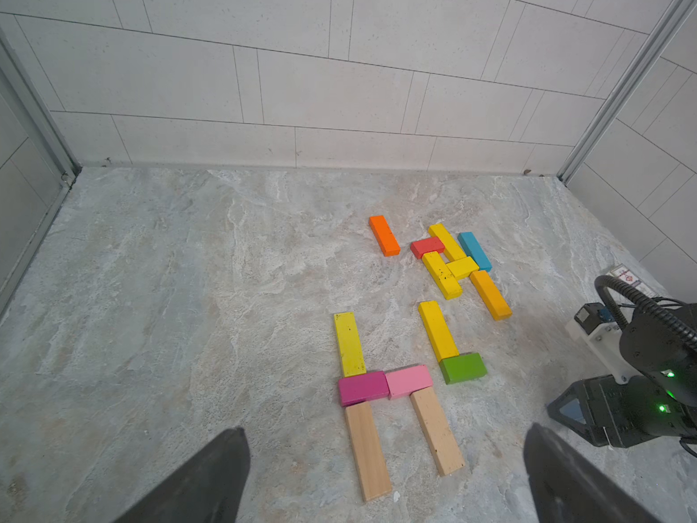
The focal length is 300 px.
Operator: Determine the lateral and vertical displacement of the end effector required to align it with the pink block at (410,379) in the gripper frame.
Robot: right by 2.9 cm and down by 20.4 cm
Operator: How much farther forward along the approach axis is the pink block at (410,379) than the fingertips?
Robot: about 22.0 cm
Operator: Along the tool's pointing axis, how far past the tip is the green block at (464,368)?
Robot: about 24.6 cm
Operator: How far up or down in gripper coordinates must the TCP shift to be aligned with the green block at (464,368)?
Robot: down by 21.2 cm
